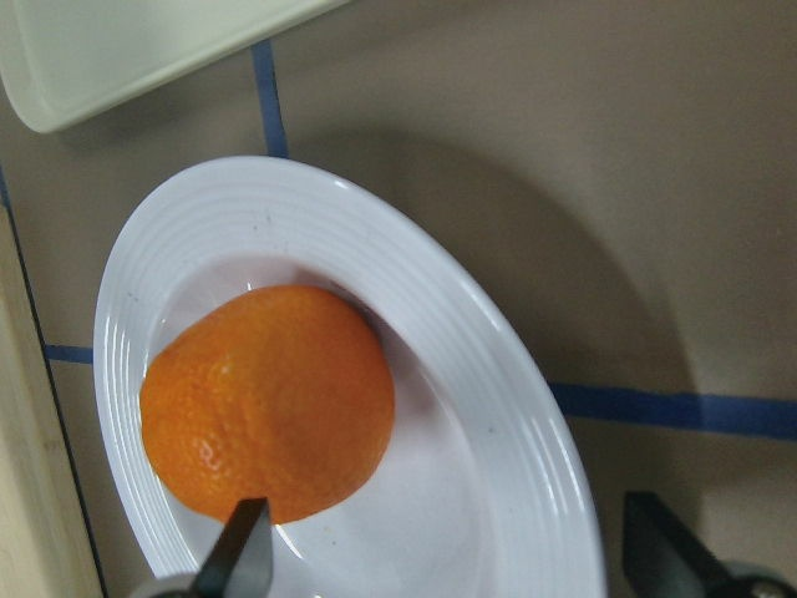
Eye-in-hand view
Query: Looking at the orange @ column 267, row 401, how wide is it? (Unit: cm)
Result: Approx. 7.2 centimetres
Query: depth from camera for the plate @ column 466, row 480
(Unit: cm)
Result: Approx. 18.0 centimetres
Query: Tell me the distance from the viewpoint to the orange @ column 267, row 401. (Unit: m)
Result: Approx. 0.151 metres
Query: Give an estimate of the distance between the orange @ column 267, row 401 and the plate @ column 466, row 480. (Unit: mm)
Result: Approx. 69 millimetres
